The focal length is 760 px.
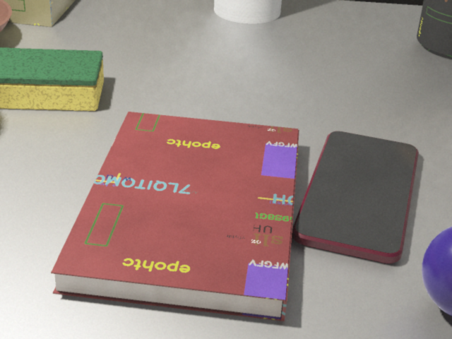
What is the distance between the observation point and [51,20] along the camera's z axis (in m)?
0.788

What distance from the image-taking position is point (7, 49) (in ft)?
2.191

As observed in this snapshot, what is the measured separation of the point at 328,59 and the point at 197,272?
372 mm

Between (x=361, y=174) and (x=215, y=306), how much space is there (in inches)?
7.04

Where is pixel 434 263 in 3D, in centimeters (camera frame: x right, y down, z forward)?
(11.8, 5.3, 43.2)

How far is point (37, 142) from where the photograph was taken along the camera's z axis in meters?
0.596

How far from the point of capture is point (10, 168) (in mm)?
563

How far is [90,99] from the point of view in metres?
0.636

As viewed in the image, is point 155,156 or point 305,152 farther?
point 305,152

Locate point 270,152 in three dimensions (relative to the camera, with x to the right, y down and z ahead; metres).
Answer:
(0.033, -0.013, 0.569)

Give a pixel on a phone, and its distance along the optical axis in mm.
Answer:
(359, 198), 539 mm

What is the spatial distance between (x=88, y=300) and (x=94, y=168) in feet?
0.475

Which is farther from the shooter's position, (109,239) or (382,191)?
(382,191)

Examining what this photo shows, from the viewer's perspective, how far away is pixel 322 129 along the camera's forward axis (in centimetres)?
63.7

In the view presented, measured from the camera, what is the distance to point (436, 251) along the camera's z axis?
1.425 feet

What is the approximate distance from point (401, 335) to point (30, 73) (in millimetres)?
371

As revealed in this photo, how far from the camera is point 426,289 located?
0.443 metres

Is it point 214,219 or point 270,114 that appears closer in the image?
point 214,219
